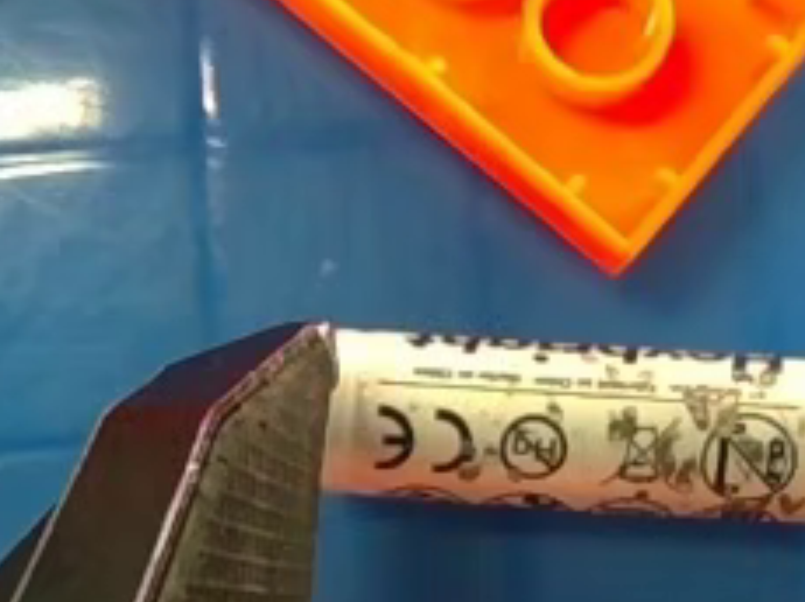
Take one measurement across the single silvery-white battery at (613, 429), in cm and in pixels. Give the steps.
True span ≈ 1.3 cm
Endpoints: (608, 510), (618, 349)
Span in pixels = sqrt((618 - 608)^2 + (510 - 349)^2) = 161 px
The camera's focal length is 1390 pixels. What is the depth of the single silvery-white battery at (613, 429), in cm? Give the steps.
Depth = focal length * true span / span in pixels = 1390 * 1.3 / 161 = 11.2 cm
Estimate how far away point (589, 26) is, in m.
0.122
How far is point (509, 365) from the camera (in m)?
0.114
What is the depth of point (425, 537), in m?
0.120
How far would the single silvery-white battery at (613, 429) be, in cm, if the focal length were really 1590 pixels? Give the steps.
Depth = focal length * true span / span in pixels = 1590 * 1.3 / 161 = 12.8 cm
